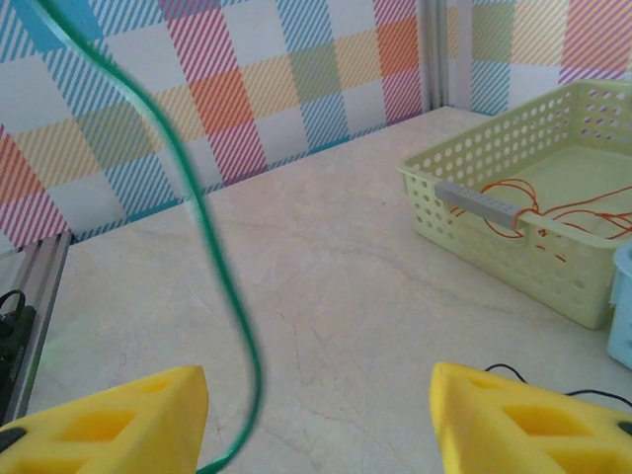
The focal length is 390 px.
Operator: How far off are the gripper fingertips from the blue basket at pixel (619, 343)? Tell me briefly.
Robot: The blue basket at pixel (619, 343) is 24.3 centimetres away.
